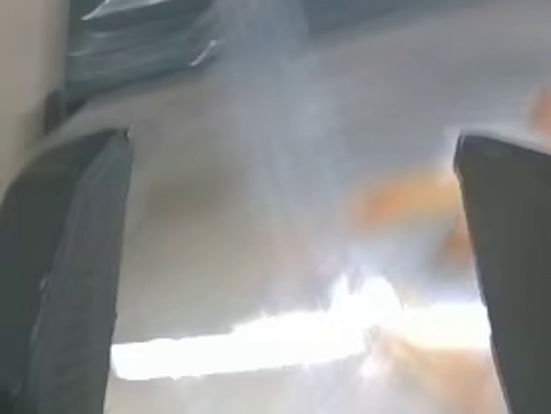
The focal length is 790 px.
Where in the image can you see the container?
(506, 86)

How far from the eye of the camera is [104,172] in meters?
0.09

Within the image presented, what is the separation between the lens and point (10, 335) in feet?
0.21

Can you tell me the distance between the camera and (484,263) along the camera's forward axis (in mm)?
98

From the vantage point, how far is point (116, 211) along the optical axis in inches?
3.64

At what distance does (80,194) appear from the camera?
0.08 meters

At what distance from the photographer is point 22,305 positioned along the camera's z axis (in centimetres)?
6.5

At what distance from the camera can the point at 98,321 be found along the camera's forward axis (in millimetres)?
81

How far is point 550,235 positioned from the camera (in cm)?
7.7
